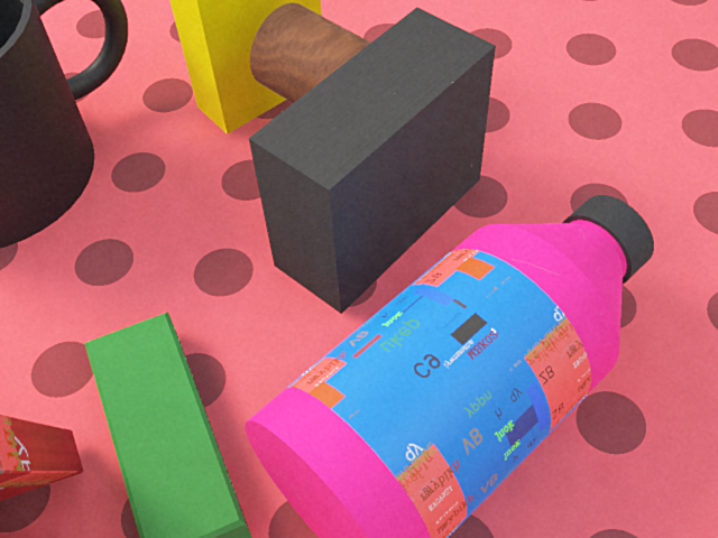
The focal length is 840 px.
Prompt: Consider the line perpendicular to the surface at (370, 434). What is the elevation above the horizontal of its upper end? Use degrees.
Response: ~78°

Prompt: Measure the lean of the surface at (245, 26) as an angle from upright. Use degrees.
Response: ~0°

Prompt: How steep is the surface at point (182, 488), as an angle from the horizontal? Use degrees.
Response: ~0°

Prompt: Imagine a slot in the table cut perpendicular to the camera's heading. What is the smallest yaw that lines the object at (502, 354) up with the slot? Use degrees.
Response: ~44°

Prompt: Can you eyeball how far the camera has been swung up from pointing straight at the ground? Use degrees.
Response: ~36°

